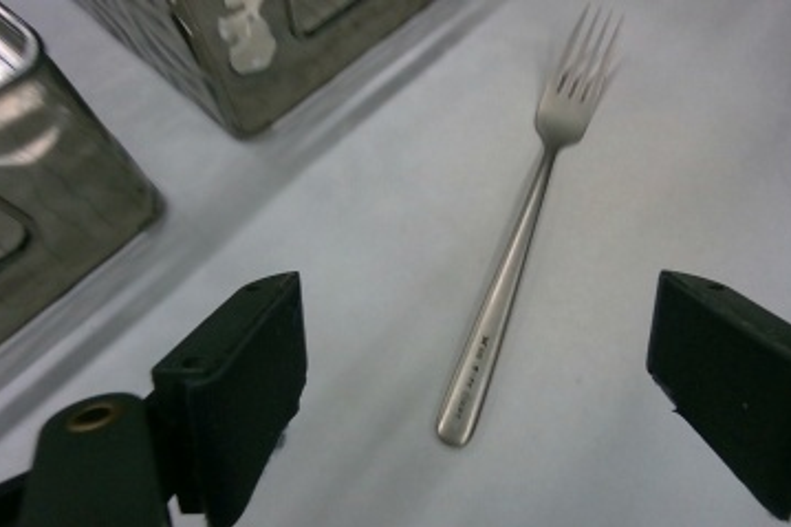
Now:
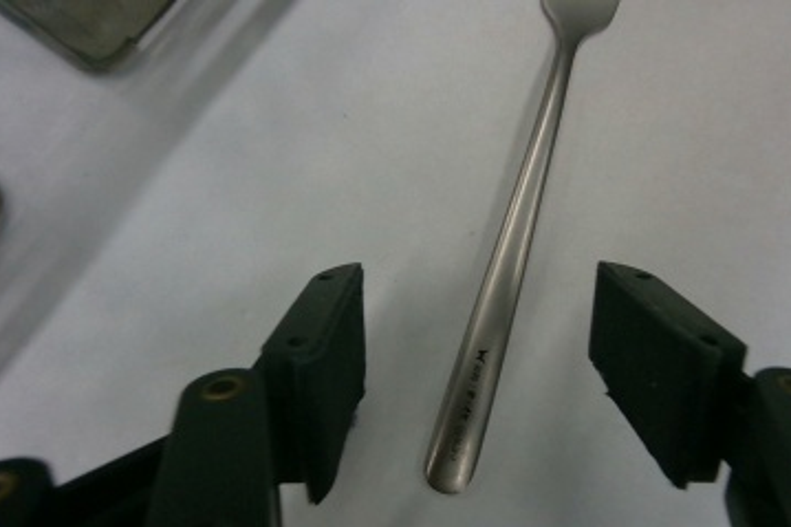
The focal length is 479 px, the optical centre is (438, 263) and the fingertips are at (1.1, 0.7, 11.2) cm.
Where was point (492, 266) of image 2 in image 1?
[495, 280]
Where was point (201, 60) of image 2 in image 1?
[311, 138]
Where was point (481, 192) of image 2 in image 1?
[489, 234]
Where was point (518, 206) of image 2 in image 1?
[515, 244]
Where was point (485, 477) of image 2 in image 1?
[483, 439]
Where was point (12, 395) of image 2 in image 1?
[139, 338]
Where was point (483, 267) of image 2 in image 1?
[488, 282]
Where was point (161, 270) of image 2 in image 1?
[262, 263]
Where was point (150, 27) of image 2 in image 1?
[282, 116]
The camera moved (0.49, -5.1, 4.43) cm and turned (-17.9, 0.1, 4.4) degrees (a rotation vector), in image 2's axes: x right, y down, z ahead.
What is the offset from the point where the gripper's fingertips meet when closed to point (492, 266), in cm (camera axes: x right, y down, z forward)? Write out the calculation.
Match in image 1: (495, 280)
Lens distortion: small
Corrected for the turn = (495, 280) rotated by (17.9, -0.1, -4.4) degrees = (492, 122)
Parallax in y = 122 - 266 = -144 px
Pixels from centre = 122 - 263 = -141 px
Depth = (focal length * move down - pixels from centre * move ahead) / parallax = (479 * (-5.1) - (-141) * 4.43) / (-144) = (-2442.9 - (-624.63)) / (-144) = -1818.27 / (-144) = 12.6 cm
Right of the camera = (x - centre x) * depth / focal length = (492 - 438) * 12.6 / 479 = 1.4 cm
Down from the camera = (y - centre y) * depth / focal length = (266 - 263) * 12.6 / 479 = 0.1 cm
Offset = (right, down, depth) - fingertips = (1.4, 0.1, 12.6) - (1.1, 0.7, 11.2) = (0.3, -0.6, 1.4) cm
Between the fingers? maybe
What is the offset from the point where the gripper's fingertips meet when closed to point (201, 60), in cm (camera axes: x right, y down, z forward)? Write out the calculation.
Match in image 1: (311, 138)
Lens distortion: small
Corrected for the turn = (311, 138) rotated by (17.9, -0.1, -4.4) degrees = (275, -30)
Parallax in y = -30 - 60 = -90 px
Pixels from centre = -30 - 263 = -293 px
Depth = (focal length * move down - pixels from centre * move ahead) / parallax = (479 * (-5.1) - (-293) * 4.43) / (-90) = (-2442.9 - (-1297.99)) / (-90) = -1144.91 / (-90) = 12.7 cm
Right of the camera = (x - centre x) * depth / focal length = (201 - 438) * 12.7 / 479 = -6.3 cm
Down from the camera = (y - centre y) * depth / focal length = (60 - 263) * 12.7 / 479 = -5.4 cm
Offset = (right, down, depth) - fingertips = (-6.3, -5.4, 12.7) - (1.1, 0.7, 11.2) = (-7.4, -6.1, 1.5) cm
Between the fingers? no
